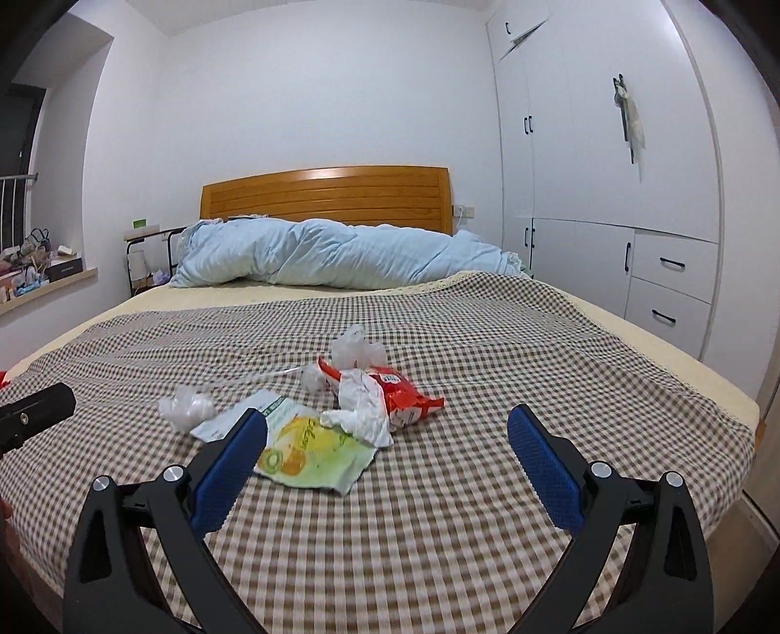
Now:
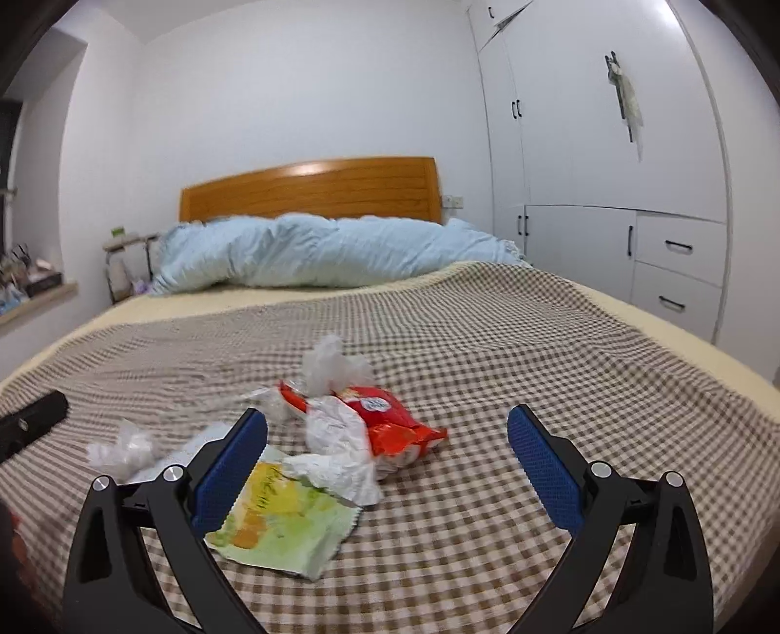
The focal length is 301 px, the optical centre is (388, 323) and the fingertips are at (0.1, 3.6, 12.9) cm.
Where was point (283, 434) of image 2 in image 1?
[316, 400]
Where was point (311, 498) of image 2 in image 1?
[341, 439]
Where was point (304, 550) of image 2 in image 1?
[336, 474]
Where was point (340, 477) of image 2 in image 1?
[364, 425]
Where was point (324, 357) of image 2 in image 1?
[351, 341]
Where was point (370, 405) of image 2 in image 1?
[385, 378]
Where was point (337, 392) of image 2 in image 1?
[360, 368]
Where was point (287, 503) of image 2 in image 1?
[323, 443]
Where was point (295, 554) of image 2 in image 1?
[329, 477]
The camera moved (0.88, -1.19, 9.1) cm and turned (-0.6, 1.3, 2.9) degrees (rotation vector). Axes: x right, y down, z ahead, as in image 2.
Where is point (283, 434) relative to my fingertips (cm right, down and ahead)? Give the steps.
Match in image 1: (316, 400)
Lens distortion: too large to triangulate
Depth by eye ≈ 26.5 cm
Right of the camera ≈ -10.1 cm
Down from the camera ≈ 10.8 cm
From the fingertips = (right, down, depth) - fingertips = (-10.1, 10.8, 26.5) - (0.1, 3.6, 12.9) = (-10.2, 7.2, 13.6) cm
Between the fingers? no
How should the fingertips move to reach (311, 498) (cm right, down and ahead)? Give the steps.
Match in image 1: (341, 439)
Lens distortion: too large to triangulate
Depth by eye ≈ 18.3 cm
Right of the camera ≈ -5.5 cm
Down from the camera ≈ 12.4 cm
From the fingertips = (right, down, depth) - fingertips = (-5.5, 12.4, 18.3) - (0.1, 3.6, 12.9) = (-5.6, 8.8, 5.4) cm
Between the fingers? no
